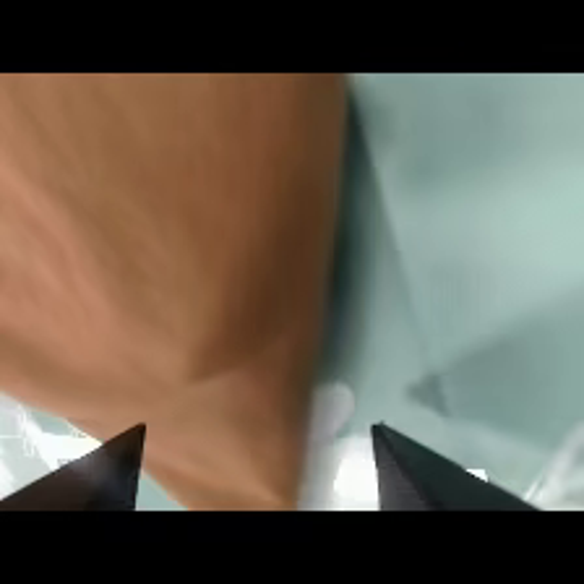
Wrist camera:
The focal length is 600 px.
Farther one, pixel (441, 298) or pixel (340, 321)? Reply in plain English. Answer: Pixel (340, 321) sits farther back.
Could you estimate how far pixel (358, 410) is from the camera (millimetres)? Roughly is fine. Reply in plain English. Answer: 182 mm from the camera.
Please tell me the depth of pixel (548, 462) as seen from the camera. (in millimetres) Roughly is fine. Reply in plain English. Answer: About 146 mm.
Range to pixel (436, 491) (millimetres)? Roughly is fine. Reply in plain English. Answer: Somewhere near 146 mm.
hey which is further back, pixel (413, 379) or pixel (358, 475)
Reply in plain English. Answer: Pixel (358, 475) is further.
